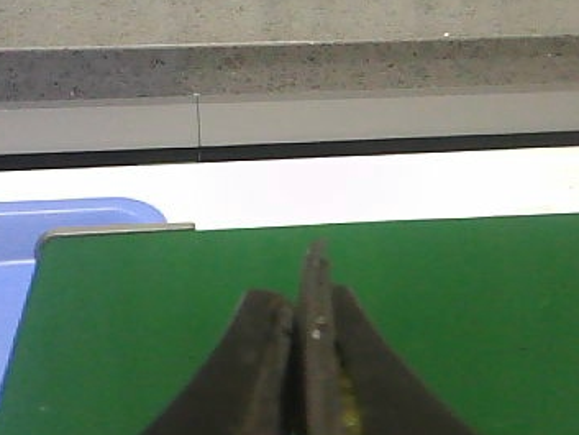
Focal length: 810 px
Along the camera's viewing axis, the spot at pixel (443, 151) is 0.62 metres out.
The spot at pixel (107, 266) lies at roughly 0.39 metres from the camera.
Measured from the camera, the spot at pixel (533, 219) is 0.43 metres away.
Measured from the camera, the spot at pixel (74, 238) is 0.40 metres away.
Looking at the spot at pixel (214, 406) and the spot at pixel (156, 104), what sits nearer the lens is the spot at pixel (214, 406).
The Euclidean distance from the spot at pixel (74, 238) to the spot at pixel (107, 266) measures 0.03 metres.
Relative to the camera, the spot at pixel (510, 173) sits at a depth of 0.59 metres.
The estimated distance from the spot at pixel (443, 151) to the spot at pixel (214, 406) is 0.56 metres.
